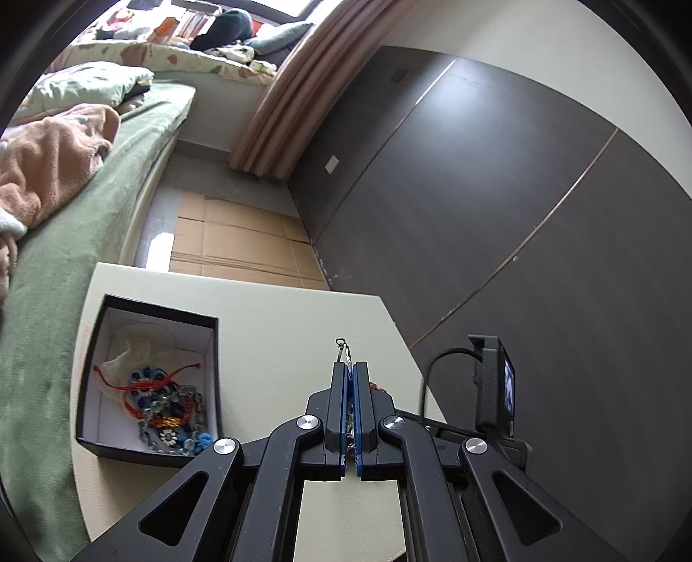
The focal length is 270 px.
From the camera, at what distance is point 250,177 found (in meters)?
1.456

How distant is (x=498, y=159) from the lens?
0.614 meters

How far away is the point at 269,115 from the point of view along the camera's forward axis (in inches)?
45.34

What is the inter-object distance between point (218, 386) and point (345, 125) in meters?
1.460

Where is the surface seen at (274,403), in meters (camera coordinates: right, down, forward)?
(-0.071, 0.099, 0.237)

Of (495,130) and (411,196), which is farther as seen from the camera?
(411,196)

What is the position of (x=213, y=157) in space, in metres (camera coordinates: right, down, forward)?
(-0.826, -0.881, 1.309)

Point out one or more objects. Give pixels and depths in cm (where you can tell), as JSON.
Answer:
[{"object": "open black box", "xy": [149, 381], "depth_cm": 15.8}, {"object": "dark panelled wall", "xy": [519, 195], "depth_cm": 57.3}, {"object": "cream table", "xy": [277, 320], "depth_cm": 31.0}, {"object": "silver chain", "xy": [343, 349]}, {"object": "screen", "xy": [495, 385]}]

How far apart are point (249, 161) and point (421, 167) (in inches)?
40.22

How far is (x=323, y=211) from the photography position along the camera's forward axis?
4.189ft

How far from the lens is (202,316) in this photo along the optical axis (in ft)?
0.619

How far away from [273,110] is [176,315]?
1438 mm

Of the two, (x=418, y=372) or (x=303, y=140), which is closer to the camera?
(x=418, y=372)

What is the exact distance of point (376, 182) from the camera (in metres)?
1.008

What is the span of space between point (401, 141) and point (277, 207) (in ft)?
2.577

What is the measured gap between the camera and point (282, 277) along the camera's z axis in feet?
3.438

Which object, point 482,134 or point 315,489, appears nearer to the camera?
point 315,489

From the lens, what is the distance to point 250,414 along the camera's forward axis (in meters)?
0.215
